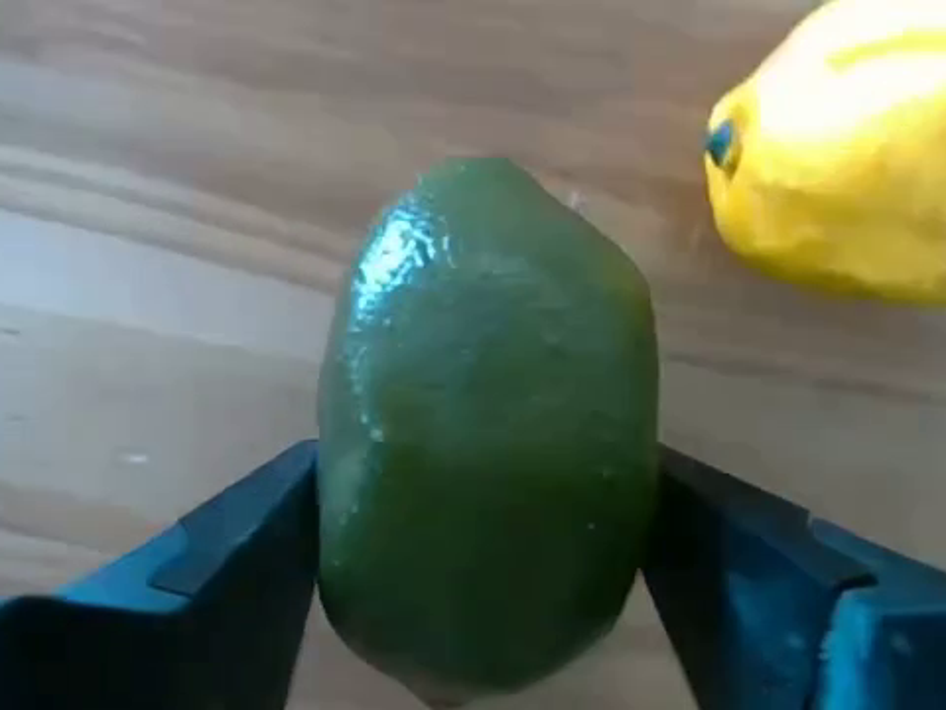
From the hand's current position, the yellow lemon is to the right.
From the hand camera's perspective, the yellow lemon is offset from the gripper centerline by 5 centimeters up.
The distance from the fingertips to the green fruit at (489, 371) is 4 centimeters.
